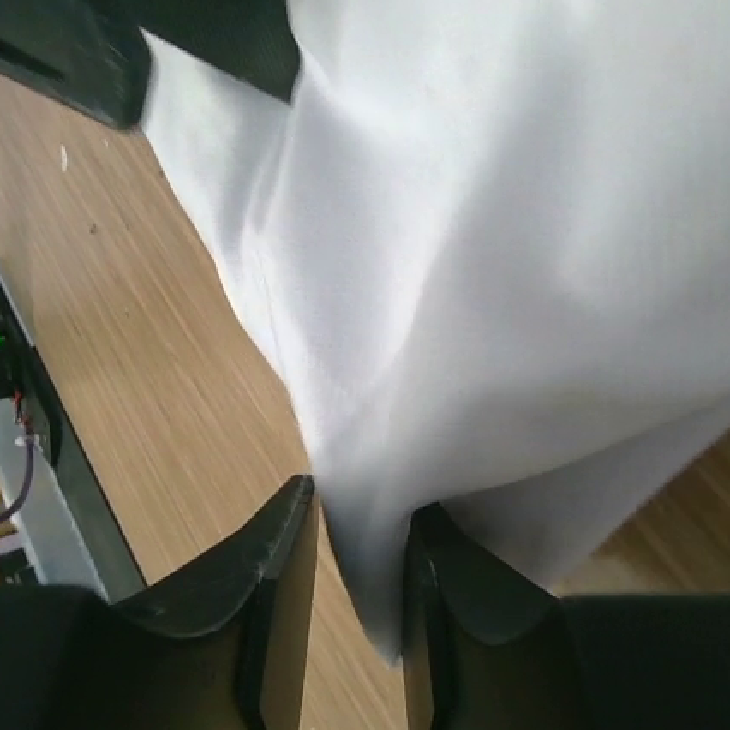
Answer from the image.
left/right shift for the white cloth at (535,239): 1.2 inches to the right
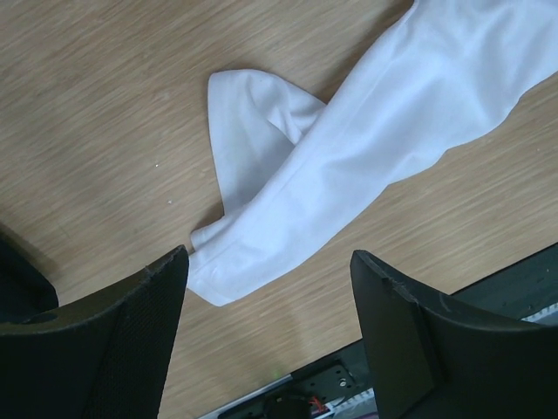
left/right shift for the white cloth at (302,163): 0.9 inches to the right
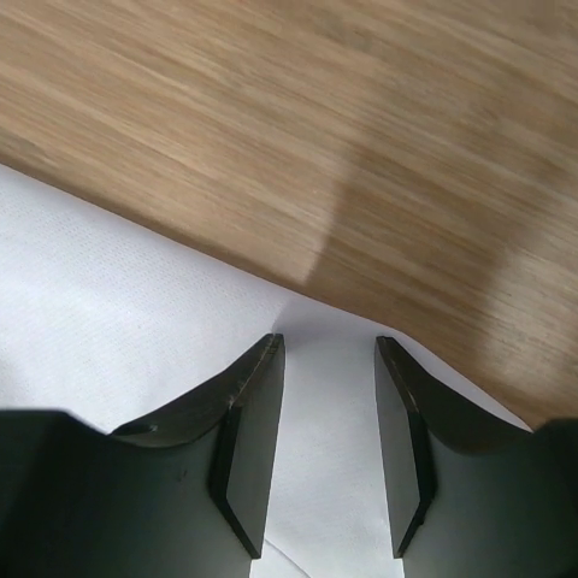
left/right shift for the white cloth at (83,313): 3.5 inches to the left
